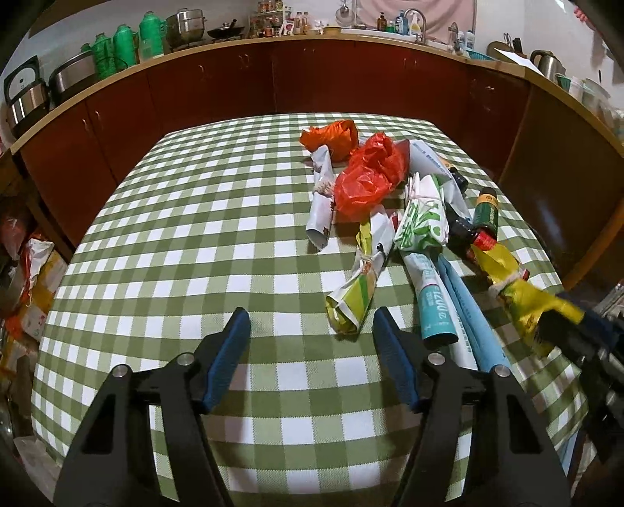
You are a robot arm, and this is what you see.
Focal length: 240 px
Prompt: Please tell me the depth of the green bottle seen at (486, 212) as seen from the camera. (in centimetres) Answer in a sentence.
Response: The camera is separated from the green bottle seen at (486, 212) by 15.5 cm.

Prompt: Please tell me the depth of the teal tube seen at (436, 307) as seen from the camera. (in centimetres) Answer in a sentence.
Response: The camera is separated from the teal tube seen at (436, 307) by 10.2 cm.

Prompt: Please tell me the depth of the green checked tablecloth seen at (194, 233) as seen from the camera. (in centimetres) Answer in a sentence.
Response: The camera is separated from the green checked tablecloth seen at (194, 233) by 17.4 cm.

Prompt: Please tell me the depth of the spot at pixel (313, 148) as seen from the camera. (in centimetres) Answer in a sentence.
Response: The camera is separated from the spot at pixel (313, 148) by 22.1 cm.

